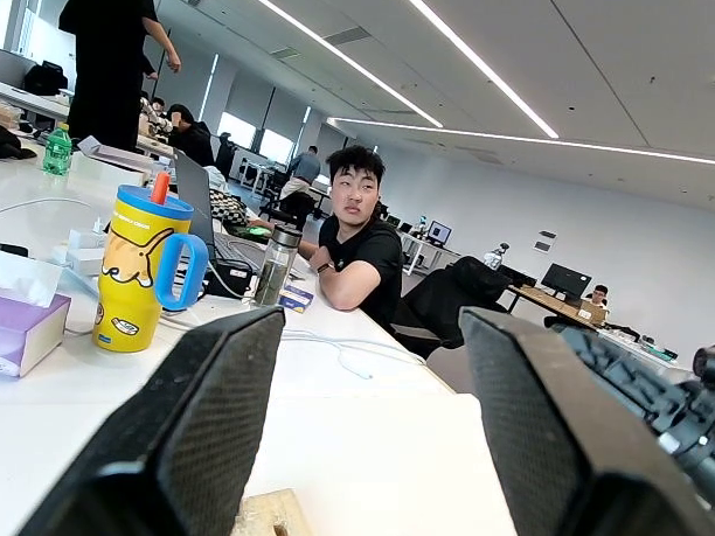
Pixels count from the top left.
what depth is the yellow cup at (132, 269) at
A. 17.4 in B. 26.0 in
A. 17.4 in
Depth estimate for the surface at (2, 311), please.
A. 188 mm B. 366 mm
B. 366 mm
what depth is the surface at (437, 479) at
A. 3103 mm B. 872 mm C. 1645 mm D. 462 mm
D. 462 mm
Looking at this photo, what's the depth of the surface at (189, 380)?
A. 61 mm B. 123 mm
A. 61 mm
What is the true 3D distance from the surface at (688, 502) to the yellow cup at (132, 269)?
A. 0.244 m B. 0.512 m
B. 0.512 m
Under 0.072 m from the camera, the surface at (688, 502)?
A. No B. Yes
B. Yes
